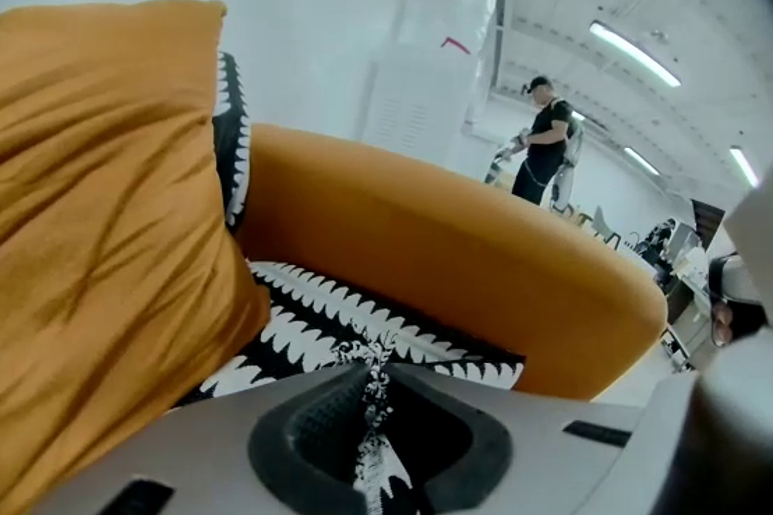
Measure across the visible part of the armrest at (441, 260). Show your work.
Actual span ≈ 15.0 cm
Edge pixels: (418, 308), (479, 183)
Span in pixels = √((479 - 418)² + (308 - 183)²) = 139 px
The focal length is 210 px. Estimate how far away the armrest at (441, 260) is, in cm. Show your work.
Distance = focal length × actual span / span in pixels = 210 × 15.0 / 139 = 22.7 cm
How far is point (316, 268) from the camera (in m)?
0.280
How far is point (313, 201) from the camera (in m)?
0.253
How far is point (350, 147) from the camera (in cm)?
24.1
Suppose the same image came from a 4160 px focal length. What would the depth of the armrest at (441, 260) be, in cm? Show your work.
Distance = focal length × actual span / span in pixels = 4160 × 15.0 / 139 = 448.9 cm
